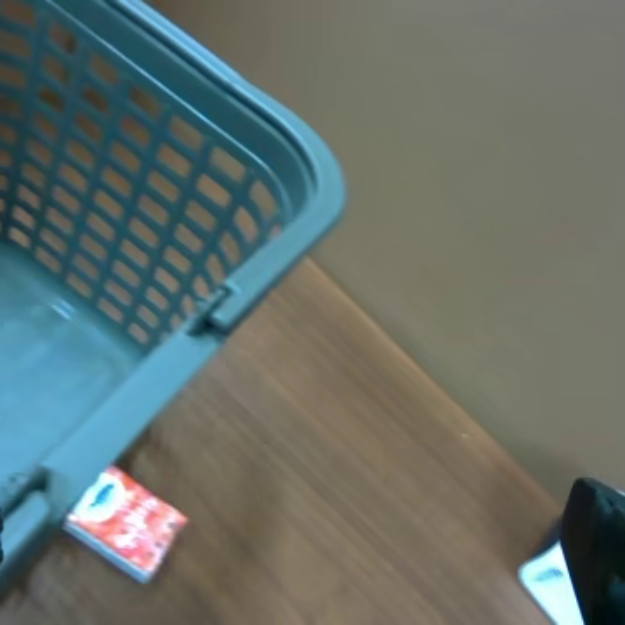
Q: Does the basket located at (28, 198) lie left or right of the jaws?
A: left
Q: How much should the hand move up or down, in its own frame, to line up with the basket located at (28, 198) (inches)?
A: 1.8 inches down
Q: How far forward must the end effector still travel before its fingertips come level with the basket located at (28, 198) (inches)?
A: 15.2 inches
